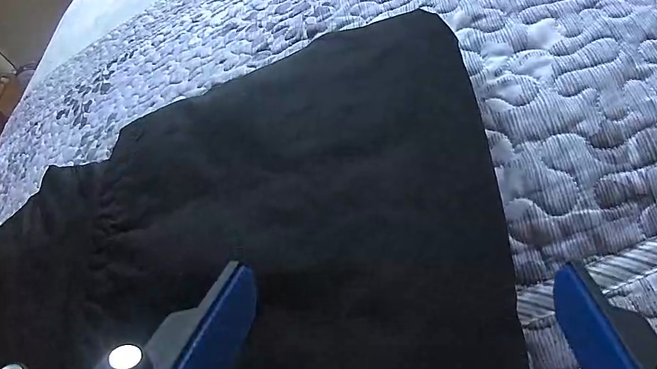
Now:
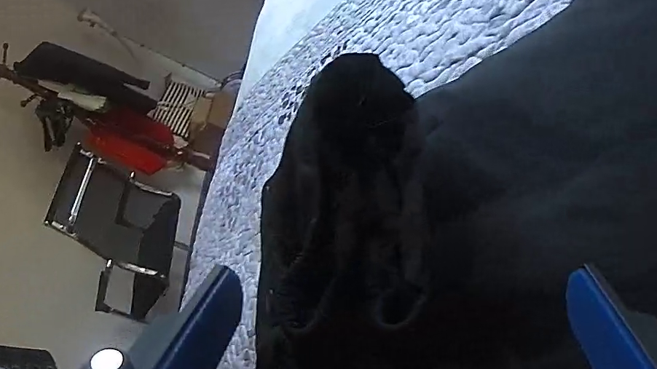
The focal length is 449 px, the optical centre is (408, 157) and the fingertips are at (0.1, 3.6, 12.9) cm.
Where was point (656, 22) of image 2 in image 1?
[373, 70]
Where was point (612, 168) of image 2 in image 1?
[304, 185]
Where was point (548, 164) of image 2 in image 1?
[252, 171]
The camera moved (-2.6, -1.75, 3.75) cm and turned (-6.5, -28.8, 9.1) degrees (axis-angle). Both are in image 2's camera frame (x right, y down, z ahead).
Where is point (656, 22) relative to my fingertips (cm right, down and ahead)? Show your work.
Match in image 1: (373, 70)
Lens distortion: too large to triangulate
Depth ~ 17.7 cm
Right of the camera ~ 11.4 cm
Down from the camera ~ -6.2 cm
Offset = (right, down, depth) - fingertips = (11.4, -6.2, 17.7) - (0.1, 3.6, 12.9) = (11.3, -9.8, 4.8) cm
Is that point where the fingertips would close? no
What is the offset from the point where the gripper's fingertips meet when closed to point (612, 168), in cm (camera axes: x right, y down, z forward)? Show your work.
Match in image 1: (304, 185)
Lens distortion: too large to triangulate
Depth ~ 17.6 cm
Right of the camera ~ 8.7 cm
Down from the camera ~ 0.5 cm
Offset = (right, down, depth) - fingertips = (8.7, 0.5, 17.6) - (0.1, 3.6, 12.9) = (8.6, -3.1, 4.7) cm
Is that point where the fingertips would close? no
